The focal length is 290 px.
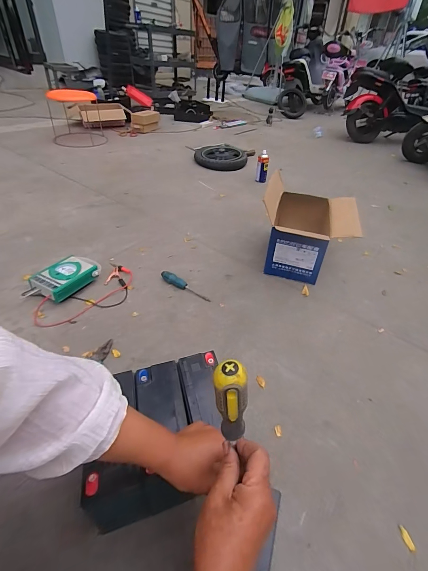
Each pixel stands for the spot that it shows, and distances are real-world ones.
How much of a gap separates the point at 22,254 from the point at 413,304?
138.8cm

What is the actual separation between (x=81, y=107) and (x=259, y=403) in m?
2.56

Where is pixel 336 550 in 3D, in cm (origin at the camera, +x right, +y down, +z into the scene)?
(21.7, 44.8, 54.9)

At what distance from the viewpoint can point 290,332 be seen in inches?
33.90

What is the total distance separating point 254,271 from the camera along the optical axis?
3.484 ft

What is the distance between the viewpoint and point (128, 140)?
2202mm

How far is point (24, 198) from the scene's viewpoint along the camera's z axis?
139.4 centimetres

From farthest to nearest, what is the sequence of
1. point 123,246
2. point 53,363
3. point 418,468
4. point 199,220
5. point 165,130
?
point 165,130 > point 199,220 > point 123,246 > point 418,468 > point 53,363

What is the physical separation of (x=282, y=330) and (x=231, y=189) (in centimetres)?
99.4

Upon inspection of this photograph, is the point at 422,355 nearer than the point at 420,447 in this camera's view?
No

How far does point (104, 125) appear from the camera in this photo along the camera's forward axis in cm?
233.8

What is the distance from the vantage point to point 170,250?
1.14 meters

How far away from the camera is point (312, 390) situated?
734 mm

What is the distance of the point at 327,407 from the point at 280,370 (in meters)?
0.14

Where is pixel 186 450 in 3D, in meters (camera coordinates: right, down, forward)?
(-0.030, 0.207, 0.418)

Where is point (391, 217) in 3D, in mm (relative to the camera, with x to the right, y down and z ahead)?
(995, -385, 1475)

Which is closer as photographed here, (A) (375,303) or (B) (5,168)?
(A) (375,303)

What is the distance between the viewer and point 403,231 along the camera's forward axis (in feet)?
4.51

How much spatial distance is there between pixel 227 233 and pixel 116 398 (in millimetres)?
965

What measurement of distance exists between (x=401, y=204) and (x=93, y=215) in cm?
169.9

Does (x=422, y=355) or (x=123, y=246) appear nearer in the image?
(x=422, y=355)

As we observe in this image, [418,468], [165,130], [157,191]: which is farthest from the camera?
[165,130]

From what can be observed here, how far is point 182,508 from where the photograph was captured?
585 millimetres
